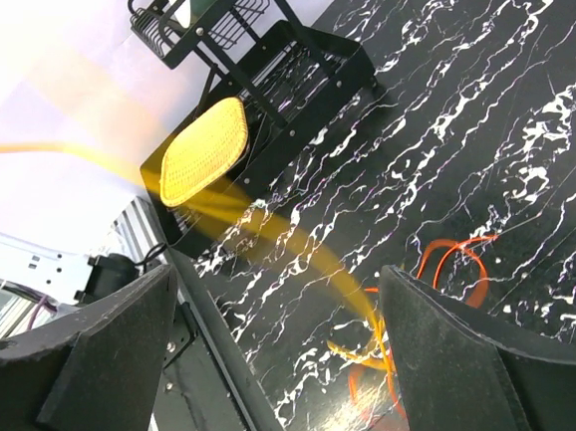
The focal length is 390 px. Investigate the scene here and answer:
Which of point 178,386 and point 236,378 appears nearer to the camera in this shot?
point 236,378

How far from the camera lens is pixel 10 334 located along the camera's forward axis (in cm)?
89.1

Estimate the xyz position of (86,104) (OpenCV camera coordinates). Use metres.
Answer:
(-0.361, -0.200, 0.690)

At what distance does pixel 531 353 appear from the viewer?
0.065m

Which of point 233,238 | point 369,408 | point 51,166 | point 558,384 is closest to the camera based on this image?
point 558,384

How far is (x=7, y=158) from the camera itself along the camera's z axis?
0.679 meters

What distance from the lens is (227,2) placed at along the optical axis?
17.39 inches

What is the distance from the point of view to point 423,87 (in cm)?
53.9

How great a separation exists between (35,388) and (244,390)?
46.4 centimetres

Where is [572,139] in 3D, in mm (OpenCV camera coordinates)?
(290, -77, 399)

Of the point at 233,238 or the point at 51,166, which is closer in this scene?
the point at 233,238

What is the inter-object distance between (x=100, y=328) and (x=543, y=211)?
0.419 metres

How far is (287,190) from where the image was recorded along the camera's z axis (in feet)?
1.953

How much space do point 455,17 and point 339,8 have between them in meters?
0.250

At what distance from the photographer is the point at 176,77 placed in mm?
737

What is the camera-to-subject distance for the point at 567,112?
415 millimetres

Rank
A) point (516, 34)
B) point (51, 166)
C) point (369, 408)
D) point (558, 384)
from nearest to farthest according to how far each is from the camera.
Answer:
1. point (558, 384)
2. point (369, 408)
3. point (516, 34)
4. point (51, 166)

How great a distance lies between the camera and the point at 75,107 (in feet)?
2.247

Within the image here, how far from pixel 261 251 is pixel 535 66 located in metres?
0.414

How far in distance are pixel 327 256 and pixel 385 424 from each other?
202 mm

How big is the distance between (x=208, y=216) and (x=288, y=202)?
128mm

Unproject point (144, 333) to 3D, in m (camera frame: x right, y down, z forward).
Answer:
(-0.041, 0.034, 0.110)
